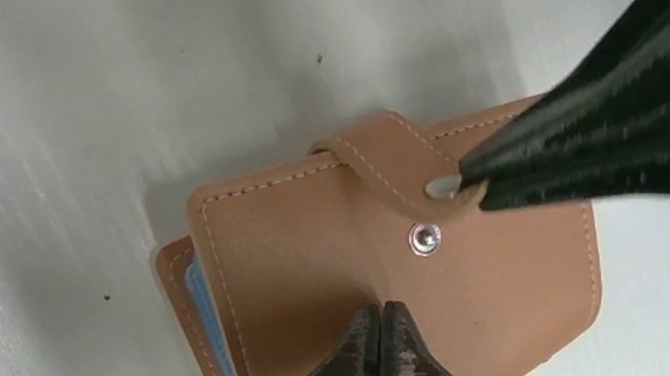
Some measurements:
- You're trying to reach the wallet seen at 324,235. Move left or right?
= left
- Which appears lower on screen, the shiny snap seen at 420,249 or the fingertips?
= The fingertips
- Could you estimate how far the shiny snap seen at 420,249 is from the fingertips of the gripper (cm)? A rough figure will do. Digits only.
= 2
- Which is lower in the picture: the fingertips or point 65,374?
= Point 65,374
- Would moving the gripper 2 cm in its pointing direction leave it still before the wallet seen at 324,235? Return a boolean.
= False
